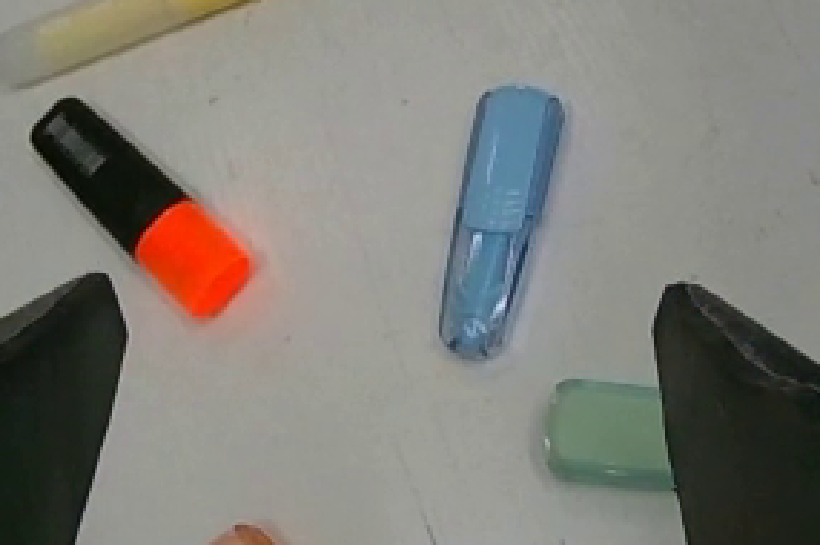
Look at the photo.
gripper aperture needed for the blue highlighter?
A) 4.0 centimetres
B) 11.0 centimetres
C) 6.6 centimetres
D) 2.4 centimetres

D)

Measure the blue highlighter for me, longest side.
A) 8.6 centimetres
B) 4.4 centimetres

A)

